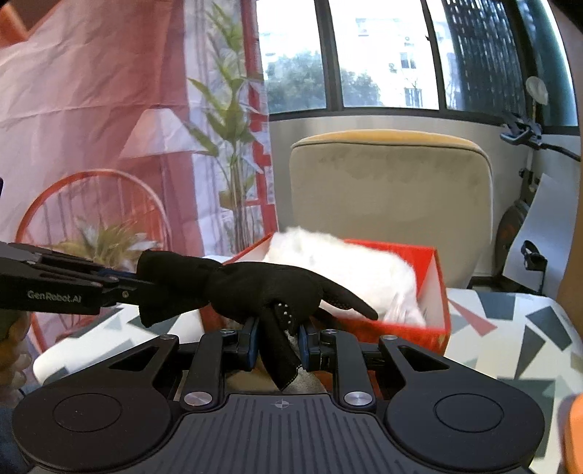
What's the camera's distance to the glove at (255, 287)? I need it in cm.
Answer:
13.4 cm
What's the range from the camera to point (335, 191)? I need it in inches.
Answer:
20.7 in
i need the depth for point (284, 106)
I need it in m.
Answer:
1.792 m
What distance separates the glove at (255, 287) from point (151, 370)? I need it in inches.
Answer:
3.0 in
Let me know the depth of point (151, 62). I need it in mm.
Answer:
514 mm
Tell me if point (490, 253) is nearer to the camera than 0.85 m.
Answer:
nope
